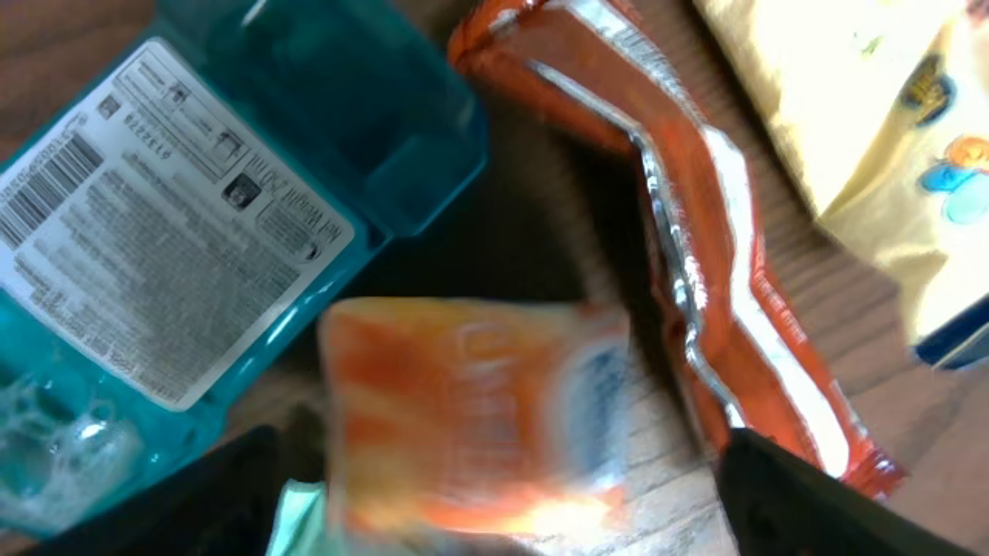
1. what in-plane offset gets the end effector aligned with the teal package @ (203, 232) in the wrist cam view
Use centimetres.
Left 6.0 cm, up 3.6 cm
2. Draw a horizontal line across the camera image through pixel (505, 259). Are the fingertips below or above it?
Below
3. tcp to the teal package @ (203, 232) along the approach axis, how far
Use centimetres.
2.5 cm
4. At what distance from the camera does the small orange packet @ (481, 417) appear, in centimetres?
10.9 cm
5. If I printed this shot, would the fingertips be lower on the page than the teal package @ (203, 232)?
Yes
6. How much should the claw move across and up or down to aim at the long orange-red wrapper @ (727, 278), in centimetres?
Right 5.4 cm, up 2.1 cm
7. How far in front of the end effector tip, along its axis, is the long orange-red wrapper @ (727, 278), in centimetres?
3.4 cm
